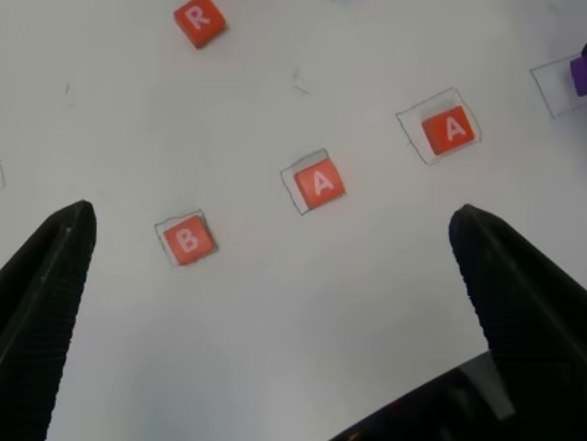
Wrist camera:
**Question:** If I'm looking through this camera, how far away is the spot at (x=530, y=163)? Tell me briefly.
**Answer:** 42.3 centimetres from the camera.

**Question:** In three-dimensional space, how far apart are the spot at (x=340, y=361) and the spot at (x=116, y=144)? Tell me briefly.
**Answer:** approx 25.0 centimetres

**Question:** How distant is the spot at (x=31, y=28) from the spot at (x=444, y=312)? Tell me briefly.
**Answer:** Close to 40.7 centimetres.

**Question:** what is distance of the spot at (x=31, y=28) to the camera
Tell me briefly.
**Answer:** I'd say 36.2 centimetres.

**Question:** please estimate depth for the spot at (x=438, y=273)
Tell me briefly.
**Answer:** It's about 40.2 centimetres away.

**Question:** What is the direct line distance between the spot at (x=567, y=198) and the spot at (x=530, y=163)? Tell me briefly.
**Answer:** About 4.3 centimetres apart.

**Question:** What is the distance between the camera and the spot at (x=340, y=361)? Tell me briefly.
**Answer:** Looks like 38.3 centimetres.

